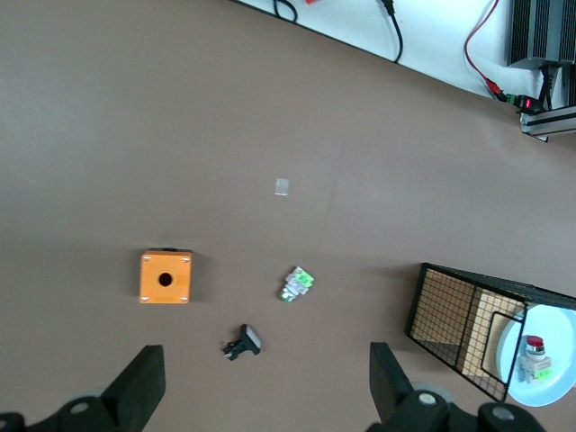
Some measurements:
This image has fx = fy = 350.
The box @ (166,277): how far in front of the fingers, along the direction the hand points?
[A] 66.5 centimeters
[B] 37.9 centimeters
B
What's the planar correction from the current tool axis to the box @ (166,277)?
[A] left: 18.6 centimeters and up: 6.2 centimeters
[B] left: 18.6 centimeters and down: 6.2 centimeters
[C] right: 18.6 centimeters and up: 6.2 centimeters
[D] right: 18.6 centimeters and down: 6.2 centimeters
B
